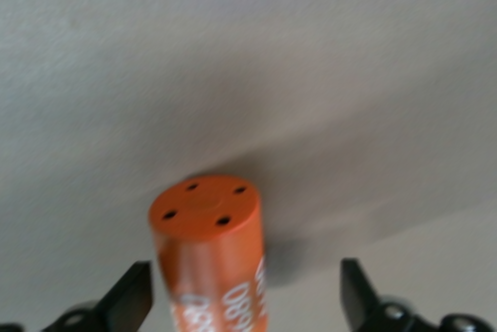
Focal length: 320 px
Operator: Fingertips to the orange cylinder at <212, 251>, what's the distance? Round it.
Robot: 2 inches
